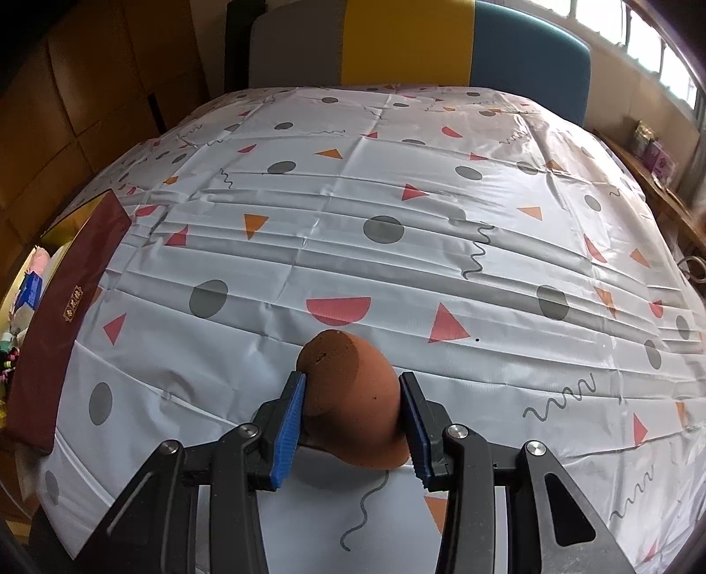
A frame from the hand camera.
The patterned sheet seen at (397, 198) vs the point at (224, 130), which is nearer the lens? The patterned sheet seen at (397, 198) is in front.
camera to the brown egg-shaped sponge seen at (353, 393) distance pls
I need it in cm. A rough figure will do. Its depth is about 10 cm.
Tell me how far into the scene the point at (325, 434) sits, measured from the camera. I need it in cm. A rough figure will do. 10 cm from the camera.
